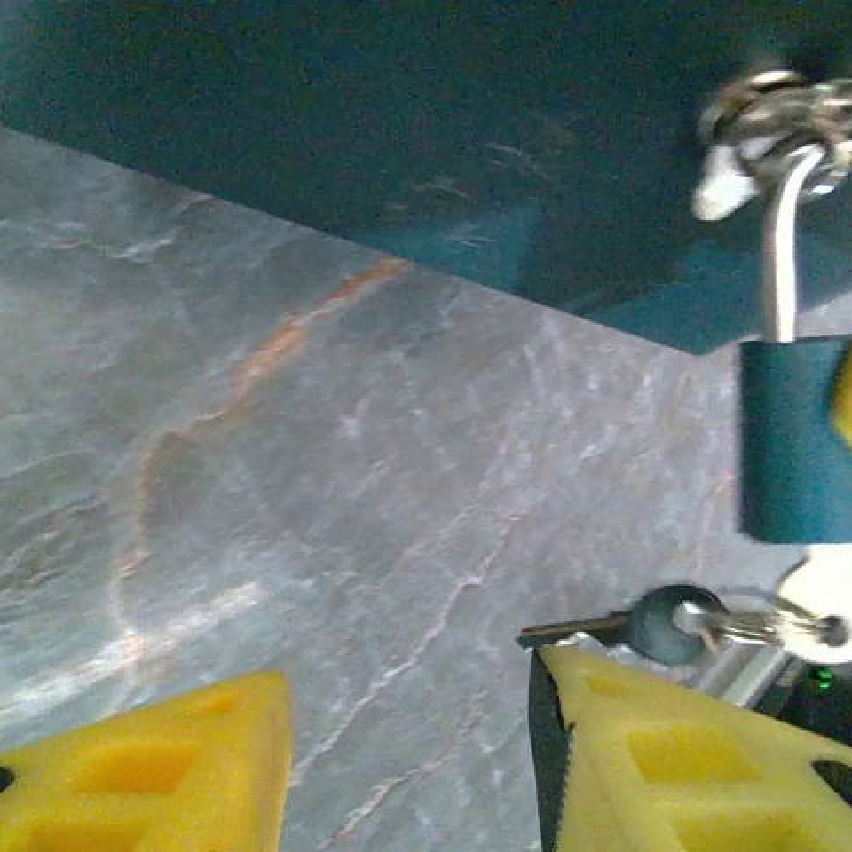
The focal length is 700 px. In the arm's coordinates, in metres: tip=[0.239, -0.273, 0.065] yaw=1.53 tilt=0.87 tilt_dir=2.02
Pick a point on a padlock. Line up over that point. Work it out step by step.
Padlock: at (808, 492)
Where the gripper would land: (203, 598)
Offset right in the image ≈ 0.025 m
Offset up in the image ≈ 0.027 m
Image right, in the arm's axes = (cos(yaw), sin(yaw)) = (cos(1.53), sin(1.53)) = (0.041, 0.999)
Image up, in the arm's axes = (-sin(yaw), cos(yaw)) = (-0.999, 0.041)
Move = offset right × image right + offset up × image up = 0.025 × (0.041, 0.999) + 0.027 × (-0.999, 0.041) = (-0.026, 0.026) m
Target = tip + move = (0.239, -0.273) + (-0.026, 0.026) = (0.213, -0.247) m
Distance to move = √((-0.026)² + 0.026²) = 0.037 m
Lined up to begin with (within 0.02 m)? 0.037 ≥ 0.02, so no
